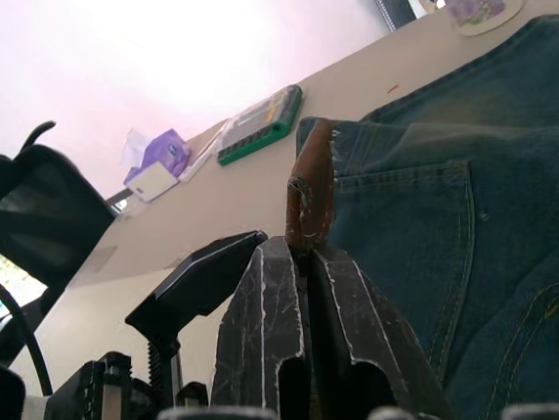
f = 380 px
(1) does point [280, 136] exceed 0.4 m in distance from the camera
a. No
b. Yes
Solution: b
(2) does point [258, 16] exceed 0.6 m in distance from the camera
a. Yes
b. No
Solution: a
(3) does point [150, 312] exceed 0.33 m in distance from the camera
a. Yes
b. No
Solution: b
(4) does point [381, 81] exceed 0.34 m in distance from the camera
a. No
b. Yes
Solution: b
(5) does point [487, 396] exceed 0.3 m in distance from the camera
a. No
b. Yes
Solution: a
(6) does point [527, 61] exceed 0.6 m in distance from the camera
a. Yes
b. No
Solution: b
